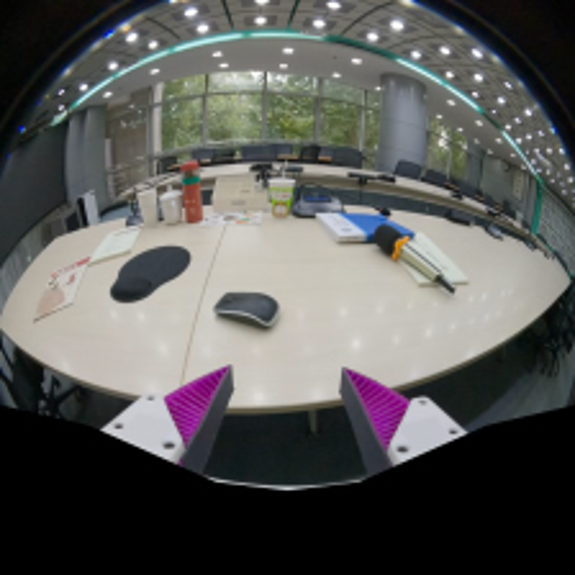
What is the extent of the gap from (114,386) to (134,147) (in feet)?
19.419

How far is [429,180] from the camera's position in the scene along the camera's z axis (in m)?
3.294

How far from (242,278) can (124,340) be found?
26.9 cm

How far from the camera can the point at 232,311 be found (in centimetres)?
35.4

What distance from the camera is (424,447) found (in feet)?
0.183

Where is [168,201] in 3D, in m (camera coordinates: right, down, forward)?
(-0.415, -0.295, 0.659)

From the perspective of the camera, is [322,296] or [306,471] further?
[306,471]

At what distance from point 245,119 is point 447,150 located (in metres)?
6.398

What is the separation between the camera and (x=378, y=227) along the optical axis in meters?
0.569

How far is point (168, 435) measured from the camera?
0.218 feet

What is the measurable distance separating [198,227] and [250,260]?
30.4cm

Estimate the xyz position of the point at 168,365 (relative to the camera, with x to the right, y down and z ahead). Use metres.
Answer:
(-0.174, 0.115, 0.279)

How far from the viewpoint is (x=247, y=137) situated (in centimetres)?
437.2

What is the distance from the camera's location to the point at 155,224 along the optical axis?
27.92 inches

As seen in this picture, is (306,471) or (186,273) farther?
(306,471)

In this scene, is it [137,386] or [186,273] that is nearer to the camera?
[137,386]

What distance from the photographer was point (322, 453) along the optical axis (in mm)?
764
